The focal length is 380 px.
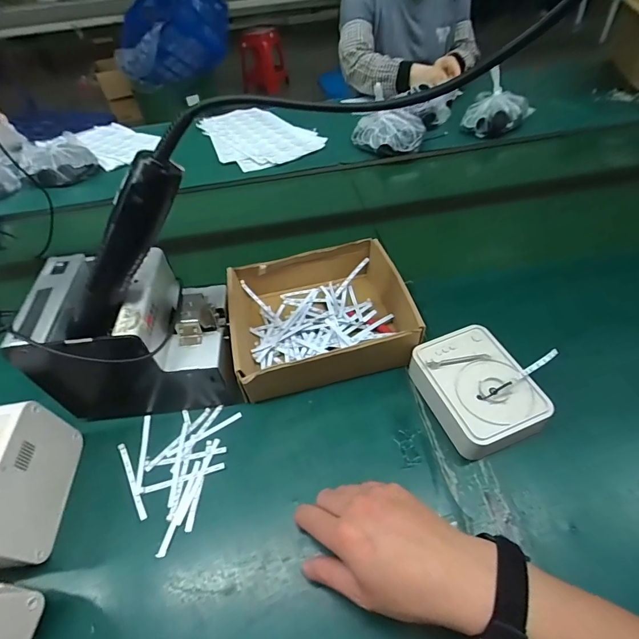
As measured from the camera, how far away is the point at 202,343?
1.352 ft

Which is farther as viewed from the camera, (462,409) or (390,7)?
(390,7)

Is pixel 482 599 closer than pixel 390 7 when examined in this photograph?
Yes

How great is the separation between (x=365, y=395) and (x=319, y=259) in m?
0.20

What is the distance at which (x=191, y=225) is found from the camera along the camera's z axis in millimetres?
827

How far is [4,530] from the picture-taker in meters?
0.32

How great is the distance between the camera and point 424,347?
42.8 centimetres

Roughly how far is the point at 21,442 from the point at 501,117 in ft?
3.33

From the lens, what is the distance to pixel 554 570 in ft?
1.14

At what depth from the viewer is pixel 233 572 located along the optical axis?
0.34 m

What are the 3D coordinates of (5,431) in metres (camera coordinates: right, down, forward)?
(-0.280, 0.100, 0.340)

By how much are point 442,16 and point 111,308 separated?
4.221 feet

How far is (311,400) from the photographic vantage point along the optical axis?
0.45 metres

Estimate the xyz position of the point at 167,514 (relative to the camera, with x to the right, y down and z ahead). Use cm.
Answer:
(-15.0, 19.3, 37.6)

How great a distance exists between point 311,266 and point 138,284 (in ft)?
0.78

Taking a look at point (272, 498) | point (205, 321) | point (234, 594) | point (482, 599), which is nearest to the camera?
point (482, 599)

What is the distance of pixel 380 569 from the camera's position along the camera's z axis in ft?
0.88

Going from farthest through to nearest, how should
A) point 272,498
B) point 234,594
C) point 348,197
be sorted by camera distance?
point 348,197, point 272,498, point 234,594

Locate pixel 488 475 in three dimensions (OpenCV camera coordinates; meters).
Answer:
(0.168, 0.156, 0.380)

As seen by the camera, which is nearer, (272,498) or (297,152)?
(272,498)

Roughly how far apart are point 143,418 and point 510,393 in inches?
16.01

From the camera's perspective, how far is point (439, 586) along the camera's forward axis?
252 millimetres

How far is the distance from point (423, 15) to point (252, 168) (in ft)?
2.48
